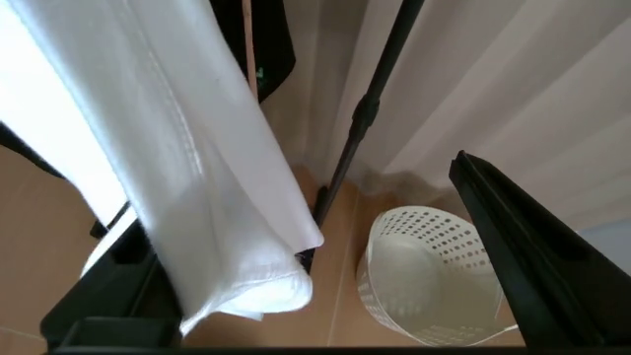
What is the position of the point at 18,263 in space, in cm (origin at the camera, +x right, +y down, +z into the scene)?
(-100.7, 29.3, 109.0)

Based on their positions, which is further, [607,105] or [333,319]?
[333,319]

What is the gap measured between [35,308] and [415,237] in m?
1.31

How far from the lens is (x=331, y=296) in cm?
116.9

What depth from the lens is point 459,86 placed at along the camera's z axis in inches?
27.83

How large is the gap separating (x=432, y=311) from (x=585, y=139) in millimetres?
707

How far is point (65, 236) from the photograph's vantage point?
114.7cm

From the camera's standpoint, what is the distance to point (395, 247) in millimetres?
1227

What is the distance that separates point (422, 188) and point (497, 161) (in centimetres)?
33.3

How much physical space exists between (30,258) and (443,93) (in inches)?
55.37

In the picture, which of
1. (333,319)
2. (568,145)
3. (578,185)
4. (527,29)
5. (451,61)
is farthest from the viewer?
(333,319)

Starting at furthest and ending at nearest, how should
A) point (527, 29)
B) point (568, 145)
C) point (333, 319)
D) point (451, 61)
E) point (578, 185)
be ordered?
point (333, 319) > point (578, 185) > point (568, 145) > point (451, 61) > point (527, 29)

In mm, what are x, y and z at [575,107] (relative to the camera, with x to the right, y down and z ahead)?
(554, -148, 678)

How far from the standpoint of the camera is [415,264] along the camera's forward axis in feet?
4.00

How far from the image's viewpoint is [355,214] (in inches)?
51.86

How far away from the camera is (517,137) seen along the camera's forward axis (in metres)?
0.82

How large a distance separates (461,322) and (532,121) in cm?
62.9

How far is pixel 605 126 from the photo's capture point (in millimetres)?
704

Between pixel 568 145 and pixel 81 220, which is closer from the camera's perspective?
pixel 568 145

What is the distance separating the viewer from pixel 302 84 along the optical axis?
2.876ft

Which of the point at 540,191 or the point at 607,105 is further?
the point at 540,191

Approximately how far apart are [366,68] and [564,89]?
15.66 inches

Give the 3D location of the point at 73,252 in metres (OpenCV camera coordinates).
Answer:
(-0.847, 0.265, 1.128)
